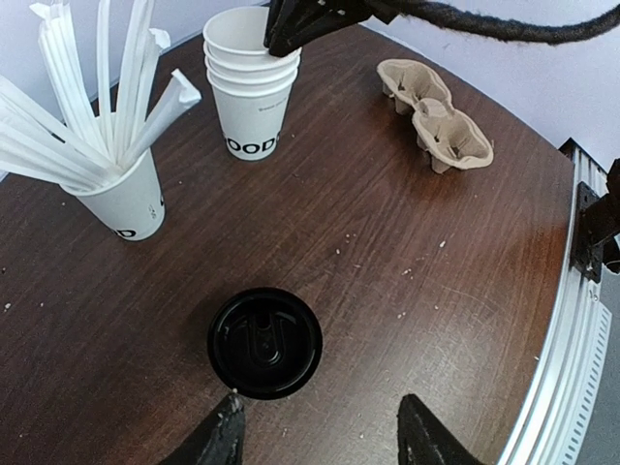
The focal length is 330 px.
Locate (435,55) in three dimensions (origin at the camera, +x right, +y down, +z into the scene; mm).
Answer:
(241, -386, 571)

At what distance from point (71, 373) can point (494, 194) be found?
1.801 feet

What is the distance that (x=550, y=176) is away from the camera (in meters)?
0.45

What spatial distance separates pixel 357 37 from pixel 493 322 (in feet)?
1.75

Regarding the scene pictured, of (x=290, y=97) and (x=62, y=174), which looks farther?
(x=290, y=97)

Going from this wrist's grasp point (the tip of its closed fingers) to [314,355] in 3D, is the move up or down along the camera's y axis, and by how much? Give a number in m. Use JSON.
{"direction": "down", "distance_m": 0.032}

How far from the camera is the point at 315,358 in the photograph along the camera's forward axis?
0.771ft

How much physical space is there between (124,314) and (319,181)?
252 millimetres

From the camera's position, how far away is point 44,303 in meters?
0.26

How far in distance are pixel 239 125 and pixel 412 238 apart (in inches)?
8.68

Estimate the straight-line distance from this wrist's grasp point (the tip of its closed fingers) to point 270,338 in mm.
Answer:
169

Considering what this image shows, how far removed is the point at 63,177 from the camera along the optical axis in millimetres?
168

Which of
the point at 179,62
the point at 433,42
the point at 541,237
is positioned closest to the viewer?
the point at 541,237

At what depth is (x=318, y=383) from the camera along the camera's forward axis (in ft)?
0.90

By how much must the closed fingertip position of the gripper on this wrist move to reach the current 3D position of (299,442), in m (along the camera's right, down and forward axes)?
(-0.018, 0.122, 0.156)

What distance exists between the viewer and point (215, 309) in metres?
0.29

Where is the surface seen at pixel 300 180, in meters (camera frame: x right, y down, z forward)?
(-0.021, -0.070, 0.364)

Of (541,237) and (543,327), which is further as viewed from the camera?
(541,237)

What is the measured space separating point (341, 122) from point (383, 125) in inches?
2.35

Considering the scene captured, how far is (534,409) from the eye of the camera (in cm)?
28.4

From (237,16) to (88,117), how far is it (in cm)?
16.5

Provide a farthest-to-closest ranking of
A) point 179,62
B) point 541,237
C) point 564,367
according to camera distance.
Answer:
1. point 179,62
2. point 541,237
3. point 564,367

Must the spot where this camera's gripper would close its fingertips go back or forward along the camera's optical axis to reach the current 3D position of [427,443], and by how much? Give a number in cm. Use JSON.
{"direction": "back", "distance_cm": 2.8}

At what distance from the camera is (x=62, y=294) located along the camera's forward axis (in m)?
0.27

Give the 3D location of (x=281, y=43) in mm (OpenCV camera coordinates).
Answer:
(-28, -148, 211)

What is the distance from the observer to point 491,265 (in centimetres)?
35.6

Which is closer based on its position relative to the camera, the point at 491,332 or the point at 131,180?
the point at 131,180
